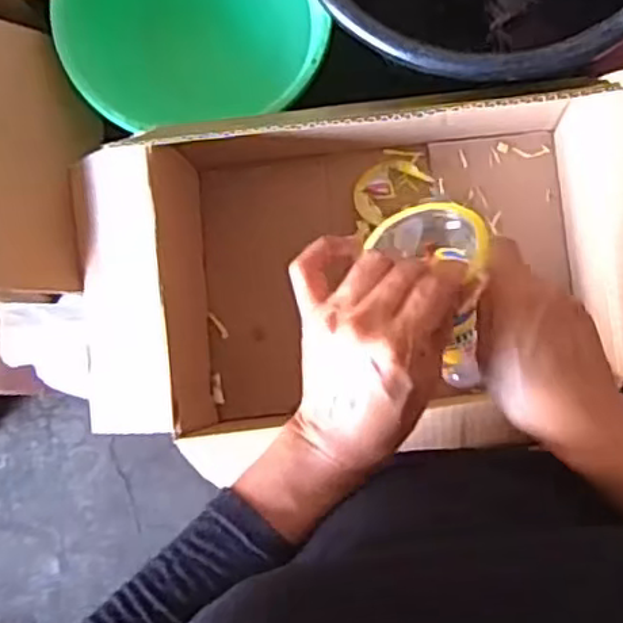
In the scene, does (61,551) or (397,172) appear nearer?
(397,172)

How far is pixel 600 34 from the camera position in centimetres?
48.4

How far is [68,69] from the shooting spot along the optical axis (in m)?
0.678

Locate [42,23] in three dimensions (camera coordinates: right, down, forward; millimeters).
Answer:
(-228, -247, 696)

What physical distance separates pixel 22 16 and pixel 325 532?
1.677ft

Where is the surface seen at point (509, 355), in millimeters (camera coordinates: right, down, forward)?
(109, 24, 421)

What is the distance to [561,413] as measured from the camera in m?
0.407

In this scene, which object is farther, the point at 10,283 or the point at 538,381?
the point at 10,283

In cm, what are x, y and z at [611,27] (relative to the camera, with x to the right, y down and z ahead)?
(19.3, -18.3, 48.0)

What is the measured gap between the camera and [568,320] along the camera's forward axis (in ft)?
1.406

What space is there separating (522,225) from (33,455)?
104.9 cm

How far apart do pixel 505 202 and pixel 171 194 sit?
294 mm

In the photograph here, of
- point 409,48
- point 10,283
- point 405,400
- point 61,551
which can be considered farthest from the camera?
point 61,551

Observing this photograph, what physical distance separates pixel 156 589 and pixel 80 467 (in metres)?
1.075

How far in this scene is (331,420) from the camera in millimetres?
418

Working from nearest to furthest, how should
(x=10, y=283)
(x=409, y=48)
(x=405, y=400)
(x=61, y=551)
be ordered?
(x=405, y=400)
(x=409, y=48)
(x=10, y=283)
(x=61, y=551)

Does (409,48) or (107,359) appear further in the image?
(107,359)

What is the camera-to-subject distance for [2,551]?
1.441 metres

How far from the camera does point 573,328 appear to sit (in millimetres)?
428

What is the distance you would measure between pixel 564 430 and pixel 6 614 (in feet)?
4.243

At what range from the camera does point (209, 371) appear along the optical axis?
71.3 centimetres

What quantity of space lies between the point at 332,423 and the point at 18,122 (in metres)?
0.419

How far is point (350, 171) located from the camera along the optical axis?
0.709 metres
